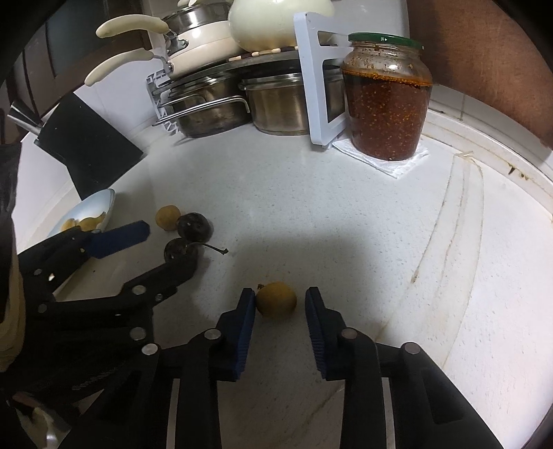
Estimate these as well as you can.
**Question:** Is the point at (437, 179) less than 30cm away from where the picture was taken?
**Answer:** Yes

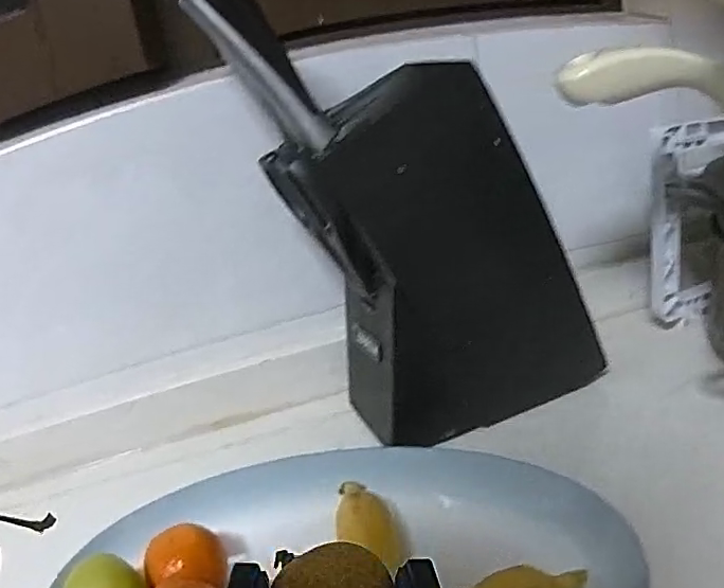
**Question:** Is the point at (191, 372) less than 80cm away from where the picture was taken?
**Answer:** Yes

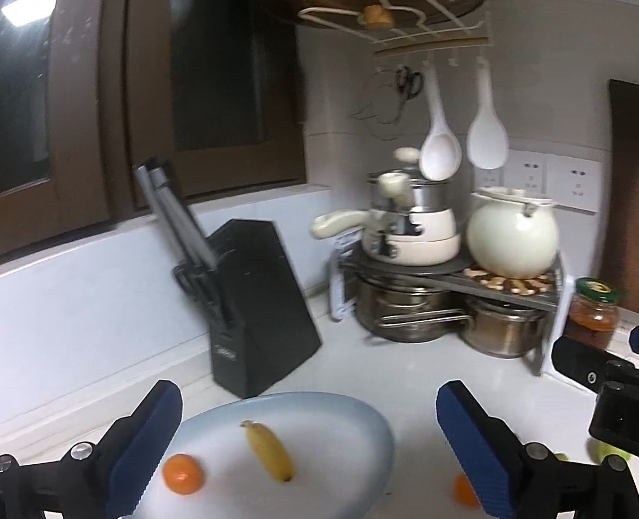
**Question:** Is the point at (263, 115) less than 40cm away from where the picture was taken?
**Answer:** No

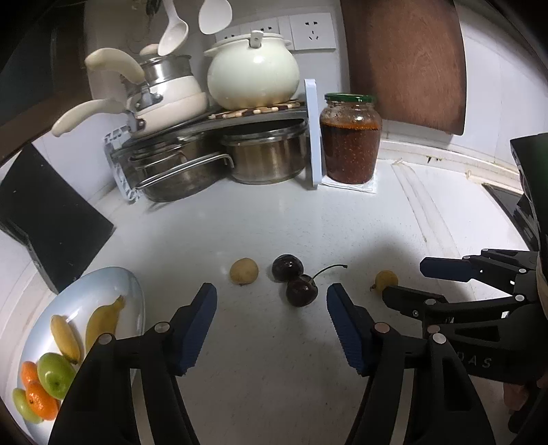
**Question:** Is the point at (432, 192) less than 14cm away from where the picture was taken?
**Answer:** No

